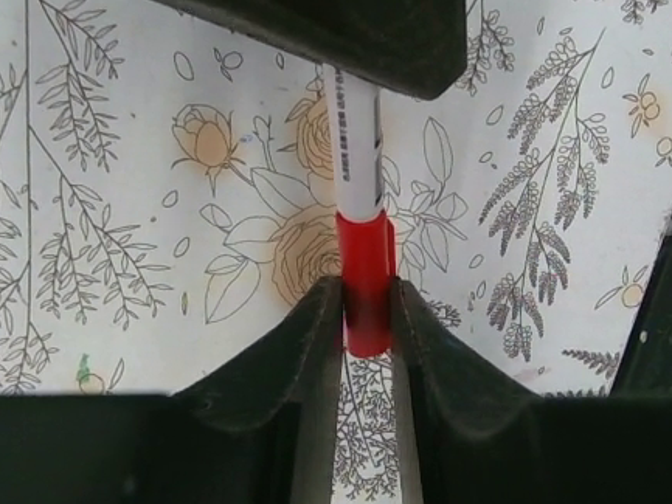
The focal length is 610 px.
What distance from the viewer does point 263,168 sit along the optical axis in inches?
7.23

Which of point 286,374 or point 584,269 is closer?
point 286,374

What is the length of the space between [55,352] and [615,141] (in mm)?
191

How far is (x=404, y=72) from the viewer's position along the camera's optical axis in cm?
10.2

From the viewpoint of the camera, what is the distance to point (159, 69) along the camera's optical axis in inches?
6.80

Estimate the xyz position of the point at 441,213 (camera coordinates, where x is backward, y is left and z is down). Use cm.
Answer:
(-19.1, -3.4, -1.2)

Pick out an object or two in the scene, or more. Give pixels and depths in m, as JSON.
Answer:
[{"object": "marker", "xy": [357, 149], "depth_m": 0.115}]

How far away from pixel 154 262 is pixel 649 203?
0.526 feet

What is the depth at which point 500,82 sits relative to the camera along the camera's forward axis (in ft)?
0.585

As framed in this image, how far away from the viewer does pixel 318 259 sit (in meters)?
0.194

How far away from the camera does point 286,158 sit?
183mm

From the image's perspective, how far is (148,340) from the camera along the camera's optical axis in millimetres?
201

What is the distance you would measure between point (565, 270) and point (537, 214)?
0.075 ft

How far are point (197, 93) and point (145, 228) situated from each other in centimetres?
4.4

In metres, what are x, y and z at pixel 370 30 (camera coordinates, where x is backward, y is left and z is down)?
(-0.087, -0.005, -0.032)

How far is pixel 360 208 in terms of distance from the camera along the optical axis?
0.124m

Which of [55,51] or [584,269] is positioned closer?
[55,51]

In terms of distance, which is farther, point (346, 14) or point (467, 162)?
point (467, 162)
